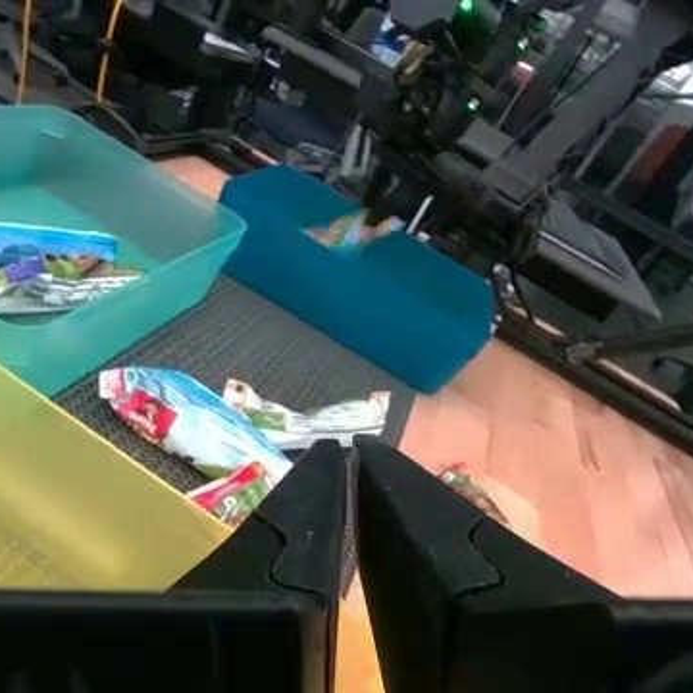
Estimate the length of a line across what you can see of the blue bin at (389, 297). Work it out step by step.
Real size ≈ 24.7 cm
Opposite edges: (222, 194), (478, 351)
Size in the image = sqrt((478 - 222)^2 + (351 - 194)^2) = 300 px
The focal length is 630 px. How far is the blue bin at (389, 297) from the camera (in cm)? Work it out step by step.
Distance from the camera = focal length * real size / size in the image = 630 * 24.7 / 300 = 51.9 cm
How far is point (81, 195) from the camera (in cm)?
50.3
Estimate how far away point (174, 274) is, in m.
0.38
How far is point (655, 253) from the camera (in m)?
3.23
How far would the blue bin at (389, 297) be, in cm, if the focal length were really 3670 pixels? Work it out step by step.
Distance from the camera = focal length * real size / size in the image = 3670 * 24.7 / 300 = 302.2 cm
